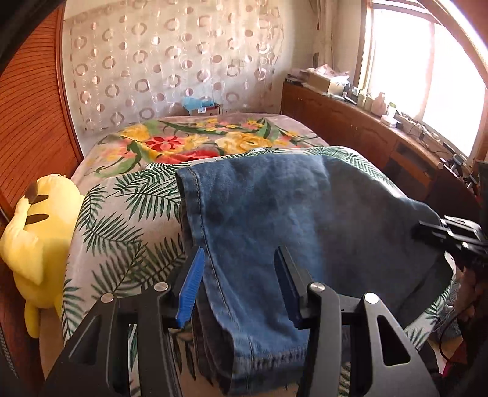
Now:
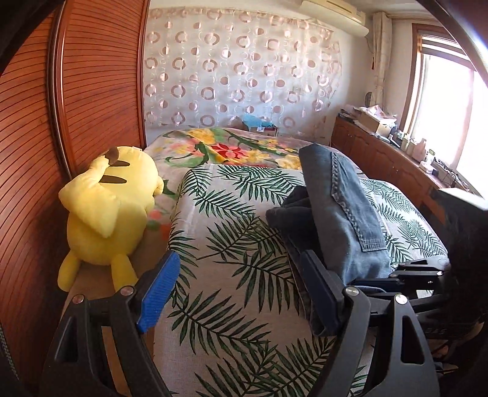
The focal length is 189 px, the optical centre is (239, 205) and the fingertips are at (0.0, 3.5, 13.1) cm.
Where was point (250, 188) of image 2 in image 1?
[143, 203]
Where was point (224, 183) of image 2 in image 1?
[116, 203]
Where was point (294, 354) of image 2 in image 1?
out of view
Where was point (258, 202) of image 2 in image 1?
[149, 220]
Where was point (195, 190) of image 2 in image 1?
[86, 221]
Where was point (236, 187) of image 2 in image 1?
[128, 205]
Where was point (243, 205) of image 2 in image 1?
[130, 231]
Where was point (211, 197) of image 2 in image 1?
[100, 227]
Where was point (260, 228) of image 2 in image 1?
[146, 261]
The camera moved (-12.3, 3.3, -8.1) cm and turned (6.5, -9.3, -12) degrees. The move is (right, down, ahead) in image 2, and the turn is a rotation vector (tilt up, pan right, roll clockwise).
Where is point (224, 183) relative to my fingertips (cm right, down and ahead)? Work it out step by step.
In image 1: (116, 203)
Lens distortion: too large to triangulate
Depth by eye ≈ 37.2 cm
Right of the camera = (x − centre x) × depth ÷ focal length = (224 − 239) × 37.2 ÷ 189 = -3.0 cm
Down from the camera = (y − centre y) × depth ÷ focal length = (183 − 205) × 37.2 ÷ 189 = -4.3 cm
Offset = (right, down, depth) − fingertips = (-3.0, -4.3, 37.2) − (0.0, 3.5, 13.1) = (-3.0, -7.8, 24.1) cm
If I closed now, would that point be between the fingertips? no
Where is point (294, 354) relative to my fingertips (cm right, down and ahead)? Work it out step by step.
In image 1: out of view, so can't triangulate
Depth by eye ≈ 14.2 cm
Right of the camera ≈ 5.7 cm
Down from the camera ≈ 15.2 cm
Offset = (right, down, depth) − fingertips = (5.7, 15.2, 14.2) − (0.0, 3.5, 13.1) = (5.7, 11.7, 1.1) cm
If I closed now, would that point be between the fingertips? no
